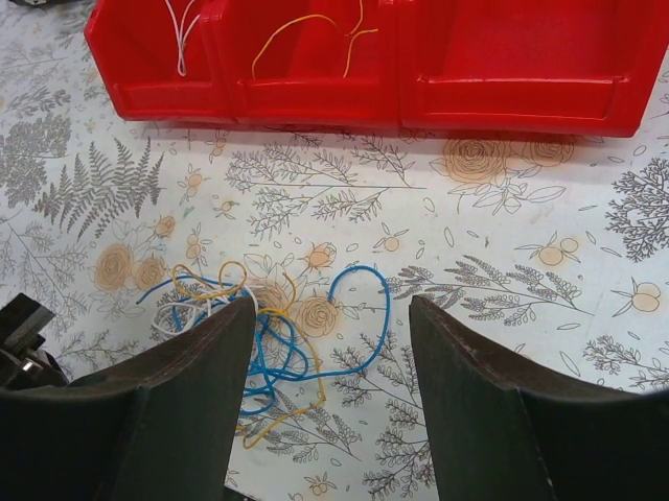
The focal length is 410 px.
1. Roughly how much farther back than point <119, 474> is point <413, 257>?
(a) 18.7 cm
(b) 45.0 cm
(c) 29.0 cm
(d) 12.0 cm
(a) 18.7 cm
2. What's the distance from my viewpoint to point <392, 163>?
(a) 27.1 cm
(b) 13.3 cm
(a) 27.1 cm
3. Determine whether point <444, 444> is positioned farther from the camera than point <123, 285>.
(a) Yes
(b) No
(b) No
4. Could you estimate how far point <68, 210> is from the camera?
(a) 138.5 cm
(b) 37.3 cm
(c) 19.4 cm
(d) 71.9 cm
(b) 37.3 cm
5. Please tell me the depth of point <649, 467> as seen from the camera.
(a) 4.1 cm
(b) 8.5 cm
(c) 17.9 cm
(a) 4.1 cm
